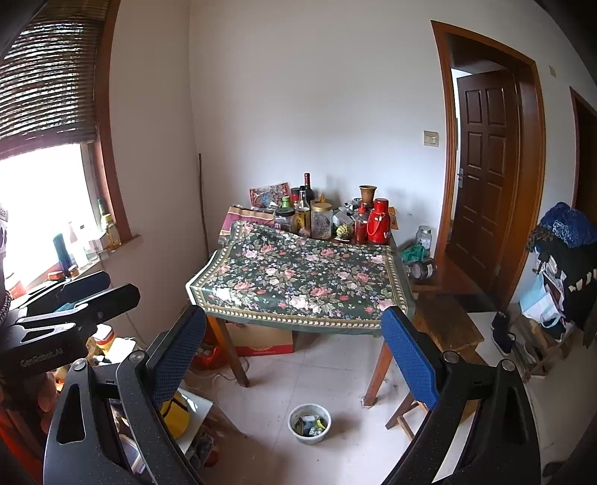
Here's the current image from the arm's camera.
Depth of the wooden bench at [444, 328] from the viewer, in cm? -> Depth: 78.0 centimeters.
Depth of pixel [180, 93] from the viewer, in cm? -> Depth: 106.6 centimeters.
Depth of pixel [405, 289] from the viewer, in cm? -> Depth: 65.5 centimeters.
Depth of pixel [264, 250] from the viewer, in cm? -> Depth: 97.5 centimeters.
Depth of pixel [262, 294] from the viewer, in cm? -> Depth: 70.6 centimeters.
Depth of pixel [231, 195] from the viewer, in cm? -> Depth: 141.1 centimeters.
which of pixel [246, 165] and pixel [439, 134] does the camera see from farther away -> It would be pixel [246, 165].
